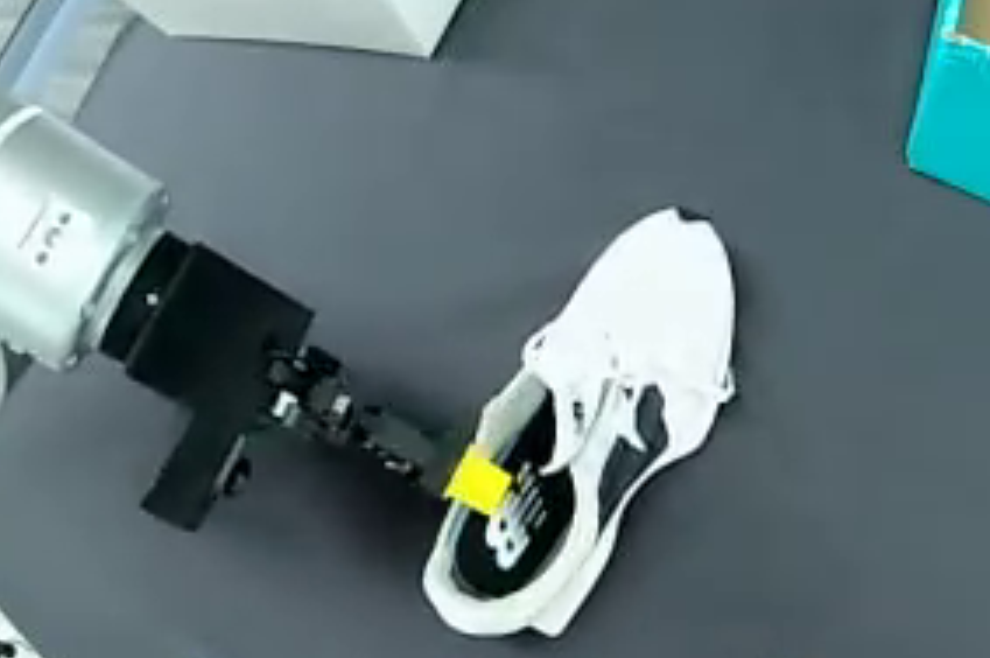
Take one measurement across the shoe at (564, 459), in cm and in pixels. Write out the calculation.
Actual size ≈ 28.0 cm
Edge pixels: (445, 622), (722, 248)
Size in pixels = √((722 - 445)² + (622 - 248)²) = 465 px
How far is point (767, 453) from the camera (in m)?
0.444
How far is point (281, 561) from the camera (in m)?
0.549
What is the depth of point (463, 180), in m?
0.546
